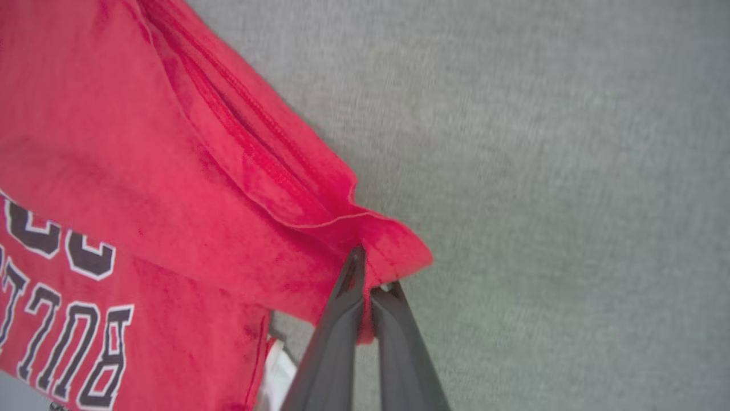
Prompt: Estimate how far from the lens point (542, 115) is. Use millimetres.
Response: approx. 122 millimetres

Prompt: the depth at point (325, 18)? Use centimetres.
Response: approx. 13.9 centimetres

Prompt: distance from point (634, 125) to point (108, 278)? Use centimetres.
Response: approx. 28.4 centimetres

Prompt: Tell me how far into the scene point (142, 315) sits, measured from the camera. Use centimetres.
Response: approx. 15.4 centimetres

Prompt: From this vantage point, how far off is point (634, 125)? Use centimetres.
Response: approx. 11.6 centimetres

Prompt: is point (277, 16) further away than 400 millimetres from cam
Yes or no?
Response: no

